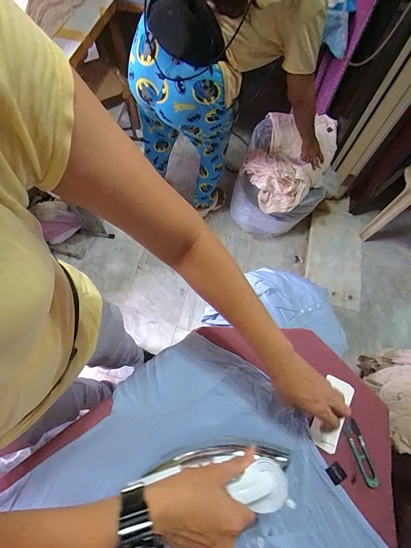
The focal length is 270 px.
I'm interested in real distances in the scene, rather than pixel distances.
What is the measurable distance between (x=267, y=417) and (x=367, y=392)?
0.189 meters

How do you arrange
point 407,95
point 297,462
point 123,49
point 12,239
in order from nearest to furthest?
1. point 12,239
2. point 297,462
3. point 407,95
4. point 123,49

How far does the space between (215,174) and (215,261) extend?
3.704ft

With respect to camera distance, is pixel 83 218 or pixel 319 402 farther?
pixel 83 218

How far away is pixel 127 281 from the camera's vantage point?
1.480 metres

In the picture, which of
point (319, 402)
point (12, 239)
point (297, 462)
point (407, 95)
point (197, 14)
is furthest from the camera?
point (407, 95)

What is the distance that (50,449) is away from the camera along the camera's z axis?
0.460 metres

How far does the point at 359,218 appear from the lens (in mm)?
1642

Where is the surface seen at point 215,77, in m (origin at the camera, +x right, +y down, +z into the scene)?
(0.031, -0.601, 0.836)

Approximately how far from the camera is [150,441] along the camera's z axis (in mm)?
455

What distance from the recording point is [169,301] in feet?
4.747

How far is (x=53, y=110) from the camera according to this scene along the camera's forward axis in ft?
0.633

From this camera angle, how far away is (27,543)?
232mm

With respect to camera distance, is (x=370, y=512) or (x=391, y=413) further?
(x=391, y=413)

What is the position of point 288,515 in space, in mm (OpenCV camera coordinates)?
(126, 367, 415)

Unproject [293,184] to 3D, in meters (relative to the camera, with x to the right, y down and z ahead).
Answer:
(0.408, -0.413, 1.264)

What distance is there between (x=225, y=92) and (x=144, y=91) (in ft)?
0.891

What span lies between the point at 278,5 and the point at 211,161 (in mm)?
624

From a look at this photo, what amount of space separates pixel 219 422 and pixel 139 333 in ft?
3.096

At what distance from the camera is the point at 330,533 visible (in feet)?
1.321

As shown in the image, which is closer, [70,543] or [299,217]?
[70,543]

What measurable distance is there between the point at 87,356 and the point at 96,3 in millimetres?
1636

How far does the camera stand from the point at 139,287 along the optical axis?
1.471 meters
